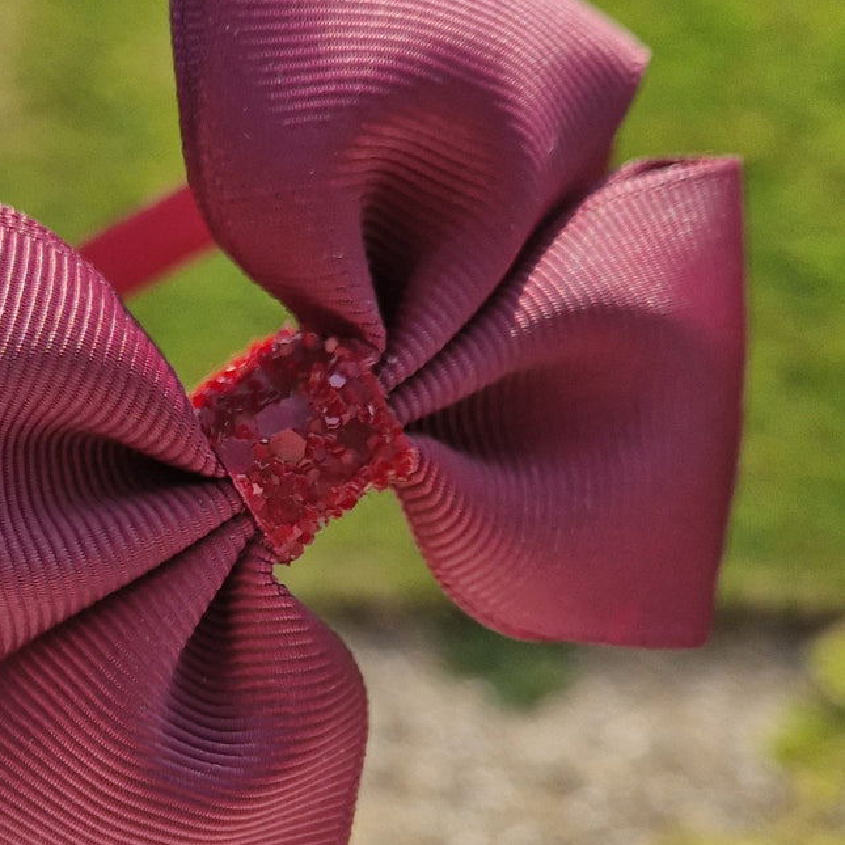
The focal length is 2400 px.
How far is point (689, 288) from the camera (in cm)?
18.6
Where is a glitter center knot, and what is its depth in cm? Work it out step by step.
Position in the image: (301, 432)
Opposite edges: (267, 338), (336, 516)
Apparent size = √((336 − 267)² + (516 − 338)²) = 191 px
Real size ≈ 1.4 cm
Distance from the camera = focal length × real size ÷ apparent size = 2400 × 1.4 ÷ 191 = 17.6 cm
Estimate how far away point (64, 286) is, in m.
0.166
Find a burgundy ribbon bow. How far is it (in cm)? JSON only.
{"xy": [165, 516], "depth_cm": 17.0}
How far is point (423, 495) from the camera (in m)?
0.177
